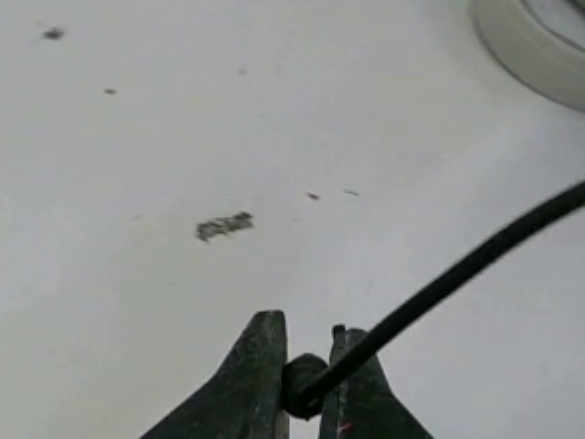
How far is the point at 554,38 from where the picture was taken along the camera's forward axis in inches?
17.19

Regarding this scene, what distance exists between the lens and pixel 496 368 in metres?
0.35

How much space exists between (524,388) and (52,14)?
33.9cm

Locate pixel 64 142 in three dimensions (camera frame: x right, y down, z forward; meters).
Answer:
(-0.116, -0.039, 0.413)

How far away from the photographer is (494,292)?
378 mm

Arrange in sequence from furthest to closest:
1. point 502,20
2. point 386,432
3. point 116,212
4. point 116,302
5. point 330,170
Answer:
1. point 502,20
2. point 330,170
3. point 116,212
4. point 116,302
5. point 386,432

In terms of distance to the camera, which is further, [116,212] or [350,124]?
[350,124]

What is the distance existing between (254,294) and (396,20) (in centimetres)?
22.7

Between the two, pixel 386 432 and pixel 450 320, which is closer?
pixel 386 432

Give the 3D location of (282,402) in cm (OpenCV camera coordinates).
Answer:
(-0.1, 2.6, 11.1)

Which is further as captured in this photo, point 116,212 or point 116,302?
point 116,212

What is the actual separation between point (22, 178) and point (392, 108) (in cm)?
20.3

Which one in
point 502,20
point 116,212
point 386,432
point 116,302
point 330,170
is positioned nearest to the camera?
point 386,432

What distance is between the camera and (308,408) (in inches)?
4.88

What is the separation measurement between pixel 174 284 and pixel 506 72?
249mm

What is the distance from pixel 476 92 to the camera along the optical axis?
467 mm

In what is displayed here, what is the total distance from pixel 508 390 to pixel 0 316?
0.743 ft

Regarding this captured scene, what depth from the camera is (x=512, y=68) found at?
0.47 metres

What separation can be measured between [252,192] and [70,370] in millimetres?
127

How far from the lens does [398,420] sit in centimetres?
9.4

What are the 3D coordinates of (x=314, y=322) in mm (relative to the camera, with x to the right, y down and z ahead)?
(10, 47, 359)

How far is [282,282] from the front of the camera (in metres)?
0.37

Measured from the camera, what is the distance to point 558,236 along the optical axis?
0.40 m
